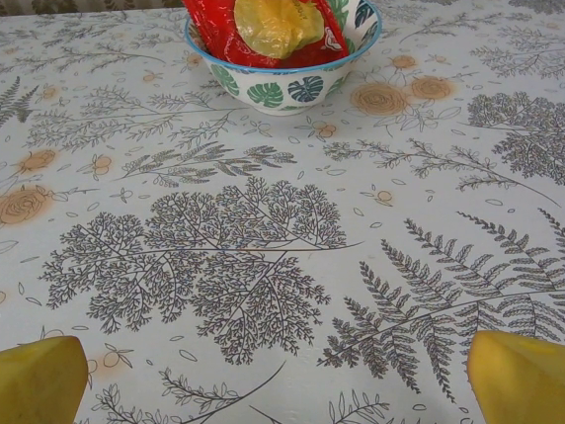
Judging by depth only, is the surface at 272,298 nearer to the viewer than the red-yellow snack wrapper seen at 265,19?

Yes

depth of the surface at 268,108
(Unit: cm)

Depth: 24.7cm.

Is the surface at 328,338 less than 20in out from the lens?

Yes

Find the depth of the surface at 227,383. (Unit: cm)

Roughly 15.7cm from the viewpoint.

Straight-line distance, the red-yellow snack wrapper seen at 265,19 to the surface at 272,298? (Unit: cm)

17.5cm or so.

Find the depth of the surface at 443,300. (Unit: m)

I'd estimate 0.177m.

